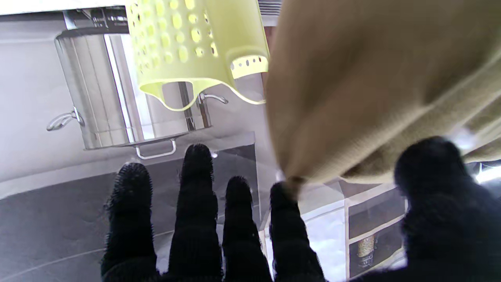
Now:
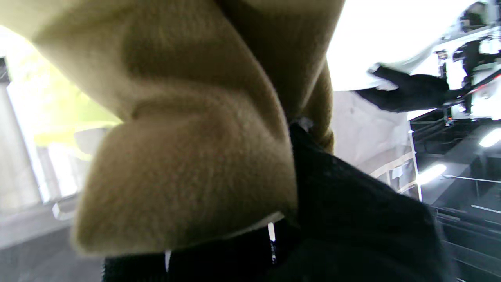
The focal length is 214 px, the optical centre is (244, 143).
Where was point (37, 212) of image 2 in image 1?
[124, 150]
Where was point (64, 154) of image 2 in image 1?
[146, 103]
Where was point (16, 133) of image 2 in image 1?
[109, 80]
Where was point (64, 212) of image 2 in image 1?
[144, 154]
